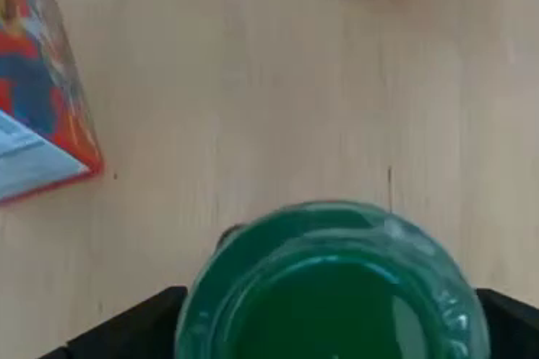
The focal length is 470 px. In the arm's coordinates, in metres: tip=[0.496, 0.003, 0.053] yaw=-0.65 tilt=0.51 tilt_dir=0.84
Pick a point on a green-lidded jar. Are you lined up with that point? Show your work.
Green-lidded jar: at (331, 335)
Where the gripper would land: (335, 308)
Gap right in the picture ≈ -0.007 m
Gap up in the picture ≈ -0.003 m
Picture right, in the arm's axes = (cos(yaw), sin(yaw)) = (cos(-0.65), sin(-0.65)) = (0.796, -0.605)
Picture up, in the arm's axes = (-sin(yaw), cos(yaw)) = (0.605, 0.796)
Move = gap right × picture right + gap up × picture up = -0.007 × (0.796, -0.605) + (-0.003) × (0.605, 0.796) = (-0.007, 0.002) m
Target = tip + move = (0.496, 0.003) + (-0.007, 0.002) = (0.489, 0.005) m
Distance to move = √((-0.007)² + 0.002²) = 0.007 m
Lined up (within 0.02 m)? 0.007 < 0.02, so yes
